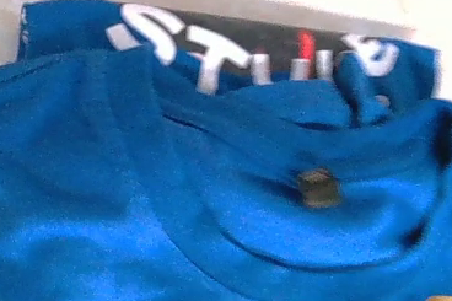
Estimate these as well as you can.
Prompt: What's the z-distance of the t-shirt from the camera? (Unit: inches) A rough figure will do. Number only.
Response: 7

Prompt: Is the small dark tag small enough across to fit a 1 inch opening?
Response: Yes

